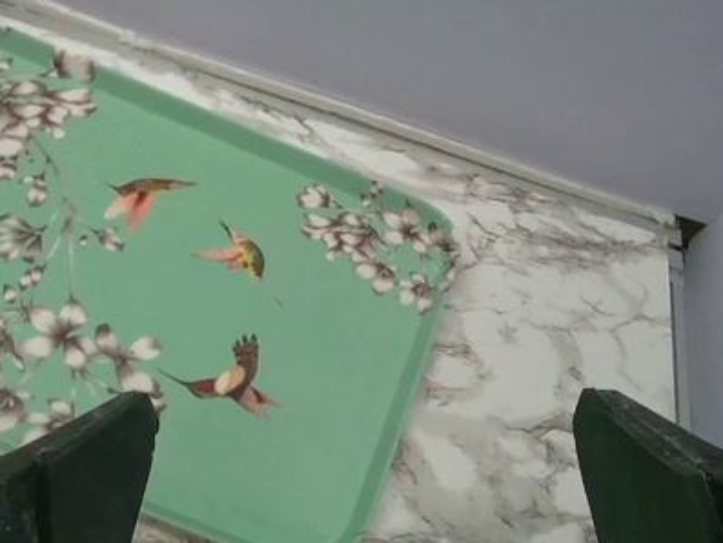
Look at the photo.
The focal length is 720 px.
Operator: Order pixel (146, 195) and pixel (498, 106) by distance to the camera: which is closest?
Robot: Pixel (146, 195).
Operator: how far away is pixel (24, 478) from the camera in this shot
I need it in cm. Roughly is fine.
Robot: Approx. 10 centimeters.
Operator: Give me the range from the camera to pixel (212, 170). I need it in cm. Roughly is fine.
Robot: Approx. 57 centimeters.
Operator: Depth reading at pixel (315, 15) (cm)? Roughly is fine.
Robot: Approx. 60 centimeters.
